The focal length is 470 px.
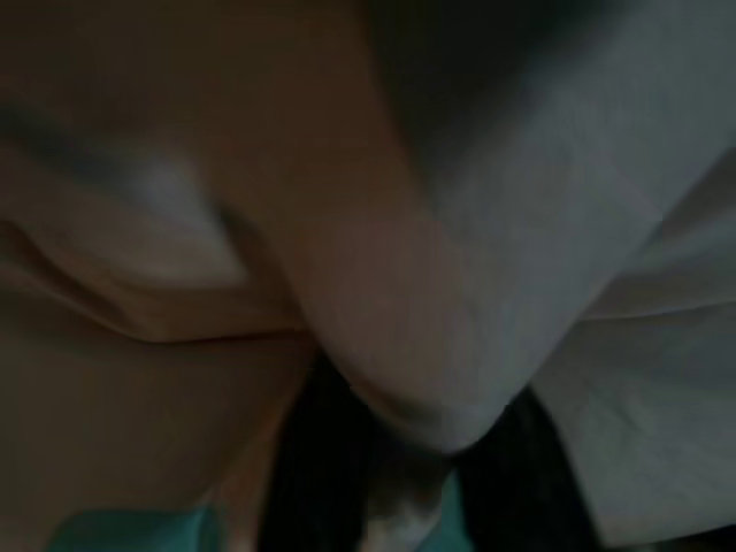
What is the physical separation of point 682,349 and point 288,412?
78 mm

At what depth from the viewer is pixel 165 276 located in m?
0.076

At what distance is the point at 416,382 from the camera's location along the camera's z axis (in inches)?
2.43

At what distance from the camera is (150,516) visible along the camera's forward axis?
89 millimetres

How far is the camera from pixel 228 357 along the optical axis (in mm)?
92

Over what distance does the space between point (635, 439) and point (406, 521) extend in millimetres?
53

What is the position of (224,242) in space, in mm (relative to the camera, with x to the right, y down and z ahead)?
(-22, -5, 71)

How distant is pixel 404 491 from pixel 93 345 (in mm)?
70

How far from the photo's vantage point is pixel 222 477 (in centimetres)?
9.3

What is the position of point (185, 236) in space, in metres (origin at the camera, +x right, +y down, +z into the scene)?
(-0.028, -0.006, 0.071)

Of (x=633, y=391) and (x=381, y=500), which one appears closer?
(x=381, y=500)

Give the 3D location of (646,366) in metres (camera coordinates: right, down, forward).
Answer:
(0.056, 0.019, 0.095)

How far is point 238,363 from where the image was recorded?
92 millimetres

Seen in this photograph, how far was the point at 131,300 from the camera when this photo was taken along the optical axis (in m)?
0.084

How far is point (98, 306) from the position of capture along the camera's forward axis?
0.290 ft

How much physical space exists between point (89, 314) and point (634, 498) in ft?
0.377

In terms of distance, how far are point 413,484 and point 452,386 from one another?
0.017 m

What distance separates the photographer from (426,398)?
63 millimetres

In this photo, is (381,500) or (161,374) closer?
(381,500)
